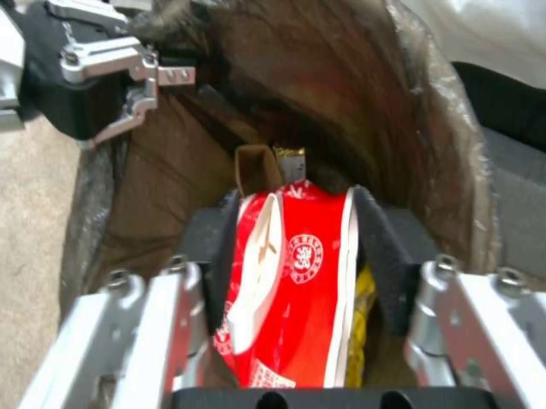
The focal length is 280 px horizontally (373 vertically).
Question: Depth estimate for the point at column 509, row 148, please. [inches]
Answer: 12.1

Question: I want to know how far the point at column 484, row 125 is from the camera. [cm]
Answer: 31.9

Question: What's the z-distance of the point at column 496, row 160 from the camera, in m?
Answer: 0.306

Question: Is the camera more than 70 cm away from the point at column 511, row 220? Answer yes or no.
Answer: No.

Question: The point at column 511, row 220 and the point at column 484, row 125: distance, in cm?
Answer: 9.2

